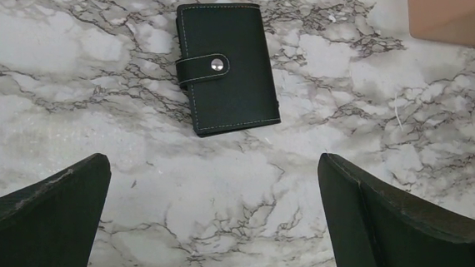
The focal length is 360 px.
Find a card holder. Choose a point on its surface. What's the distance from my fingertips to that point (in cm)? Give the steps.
Where the fingertips would meet: pixel (215, 162), depth: about 14.9 cm
Card holder: pixel (230, 75), depth: about 29.5 cm
Ahead = object depth - fingertip depth = 29.5 - 14.9 = 14.6 cm
Right of the fingertips: about 0.5 cm
Down from the fingertips: about -5.3 cm
Distance = sqrt(ahead^2 + right^2 + down^2) = sqrt(14.6^2 + 0.5^2 + (-5.3)^2) = 15.5 cm
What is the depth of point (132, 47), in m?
0.29
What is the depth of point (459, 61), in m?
0.40
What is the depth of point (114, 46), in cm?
28.7
